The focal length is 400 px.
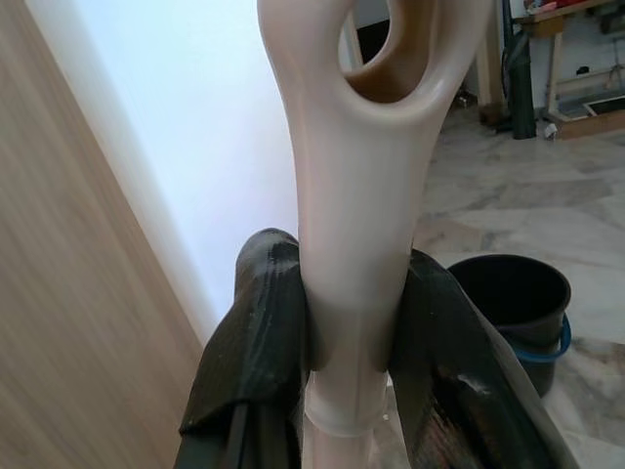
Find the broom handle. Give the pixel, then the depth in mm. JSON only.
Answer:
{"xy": [355, 195], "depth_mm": 62}

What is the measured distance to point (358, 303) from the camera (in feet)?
0.23

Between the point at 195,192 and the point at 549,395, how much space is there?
975 mm

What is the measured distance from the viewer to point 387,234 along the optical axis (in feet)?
0.22

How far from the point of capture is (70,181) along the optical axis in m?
0.79

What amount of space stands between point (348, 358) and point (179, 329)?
39.46 inches

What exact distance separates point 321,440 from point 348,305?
4.9 centimetres

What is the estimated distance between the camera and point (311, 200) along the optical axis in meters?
0.07

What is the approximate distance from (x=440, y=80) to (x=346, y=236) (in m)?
0.03

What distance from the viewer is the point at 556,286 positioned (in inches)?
36.72

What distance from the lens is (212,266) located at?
3.107ft

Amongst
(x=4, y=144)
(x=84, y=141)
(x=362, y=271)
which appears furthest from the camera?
(x=84, y=141)

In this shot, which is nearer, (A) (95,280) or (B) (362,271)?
(B) (362,271)

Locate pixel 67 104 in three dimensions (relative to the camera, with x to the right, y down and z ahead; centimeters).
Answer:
(-51.6, -26.7, 82.2)

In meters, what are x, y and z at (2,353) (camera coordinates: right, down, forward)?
(-0.459, 0.178, 0.579)

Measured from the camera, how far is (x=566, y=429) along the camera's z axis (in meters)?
0.88

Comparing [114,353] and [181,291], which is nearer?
[114,353]

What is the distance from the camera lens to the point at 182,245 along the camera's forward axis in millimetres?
936
